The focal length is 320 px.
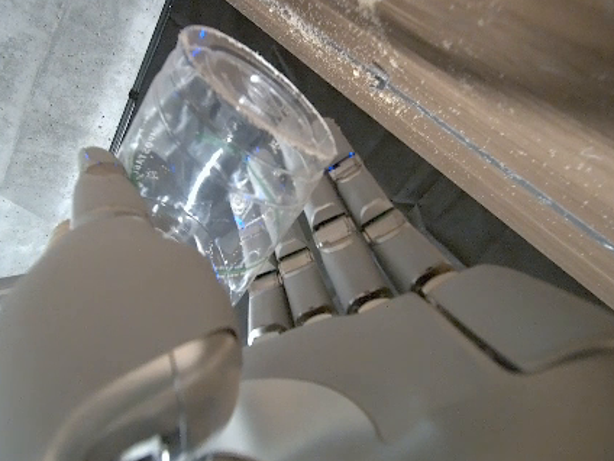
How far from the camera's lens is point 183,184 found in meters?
0.096

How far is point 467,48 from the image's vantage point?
0.117 m

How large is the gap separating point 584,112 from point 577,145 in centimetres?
2.4

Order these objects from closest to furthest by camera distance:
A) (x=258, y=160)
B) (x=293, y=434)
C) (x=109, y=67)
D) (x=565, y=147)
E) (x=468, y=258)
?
(x=293, y=434) < (x=258, y=160) < (x=565, y=147) < (x=468, y=258) < (x=109, y=67)

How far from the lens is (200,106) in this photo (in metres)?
0.090

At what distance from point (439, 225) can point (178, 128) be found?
48.4cm

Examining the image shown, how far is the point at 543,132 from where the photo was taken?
0.130 m

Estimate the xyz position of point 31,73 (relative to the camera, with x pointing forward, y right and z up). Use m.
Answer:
(0.585, -0.562, 0.295)

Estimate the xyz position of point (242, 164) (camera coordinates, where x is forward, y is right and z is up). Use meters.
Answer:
(0.095, -0.020, 0.018)

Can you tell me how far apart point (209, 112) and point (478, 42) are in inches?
3.34

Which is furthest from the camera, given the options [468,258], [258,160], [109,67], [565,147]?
[109,67]

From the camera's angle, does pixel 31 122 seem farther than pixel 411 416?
Yes

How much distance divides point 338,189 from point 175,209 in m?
0.064

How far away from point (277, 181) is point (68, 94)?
800mm

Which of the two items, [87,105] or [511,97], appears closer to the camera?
[511,97]

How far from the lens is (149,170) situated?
0.315 ft

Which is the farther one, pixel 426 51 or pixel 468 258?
pixel 468 258

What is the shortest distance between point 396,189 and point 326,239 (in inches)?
17.57

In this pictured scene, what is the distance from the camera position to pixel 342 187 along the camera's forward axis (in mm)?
131

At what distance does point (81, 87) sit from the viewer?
0.661 meters

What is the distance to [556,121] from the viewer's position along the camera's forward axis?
117 millimetres

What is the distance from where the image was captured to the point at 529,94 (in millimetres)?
115

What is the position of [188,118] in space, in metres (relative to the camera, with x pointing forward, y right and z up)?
(0.091, -0.035, 0.030)
